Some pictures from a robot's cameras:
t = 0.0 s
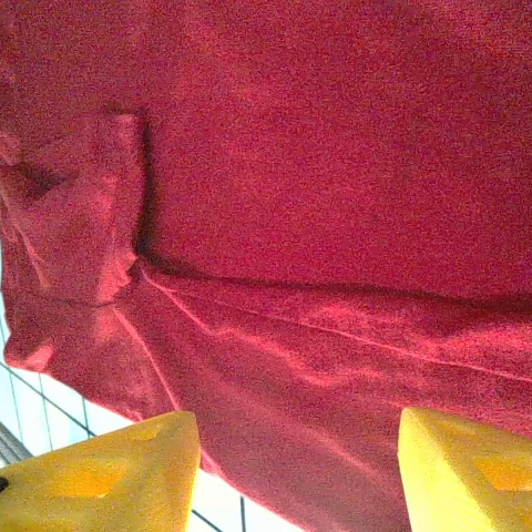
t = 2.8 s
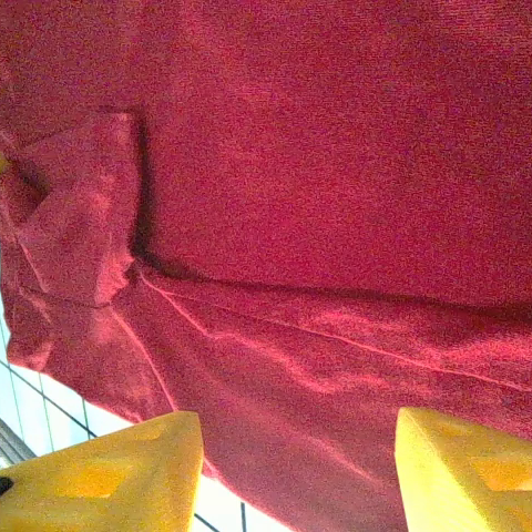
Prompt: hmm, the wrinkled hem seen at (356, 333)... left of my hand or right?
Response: Right.

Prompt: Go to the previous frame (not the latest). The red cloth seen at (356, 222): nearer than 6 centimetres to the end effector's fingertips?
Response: No.

